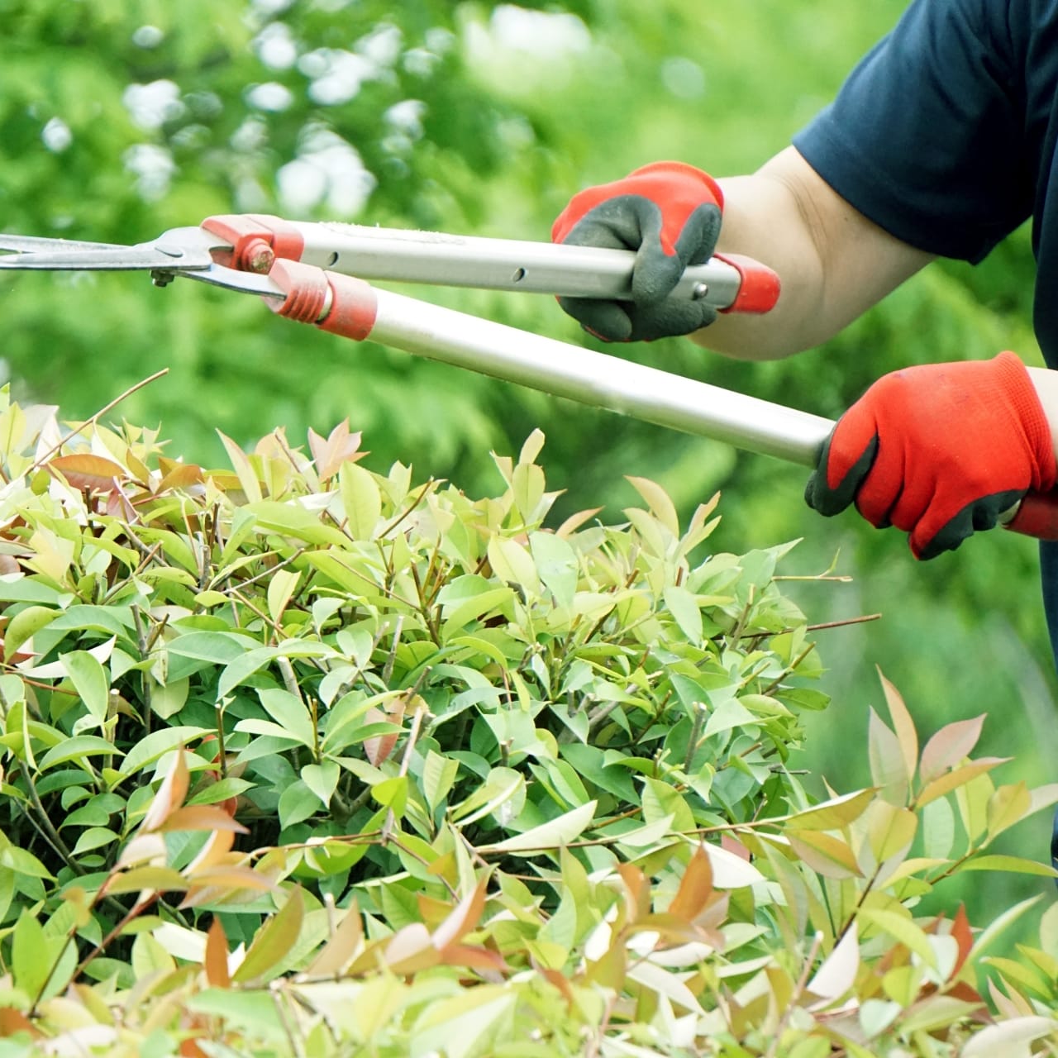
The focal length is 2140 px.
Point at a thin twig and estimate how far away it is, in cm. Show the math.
Location: (92, 421)
Edge pixels: (19, 476), (169, 369)
Apparent size = √((169 - 19)² + (476 - 369)²) = 184 px
Real size ≈ 8.9 cm
Depth = focal length × real size / apparent size = 2140 × 8.9 / 184 = 103.5 cm
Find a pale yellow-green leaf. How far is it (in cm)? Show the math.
Location: (547, 833)
Edge pixels: (476, 850), (593, 816)
Apparent size = √((593 - 476)² + (850 - 816)²) = 122 px
Real size ≈ 4.9 cm
Depth = focal length × real size / apparent size = 2140 × 4.9 / 122 = 86.0 cm
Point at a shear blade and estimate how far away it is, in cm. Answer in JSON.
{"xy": [84, 259], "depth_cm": 108.4}
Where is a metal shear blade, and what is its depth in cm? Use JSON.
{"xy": [109, 255], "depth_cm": 109.3}
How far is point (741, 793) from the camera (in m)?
0.955
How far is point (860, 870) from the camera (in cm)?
81.5
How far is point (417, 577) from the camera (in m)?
0.945
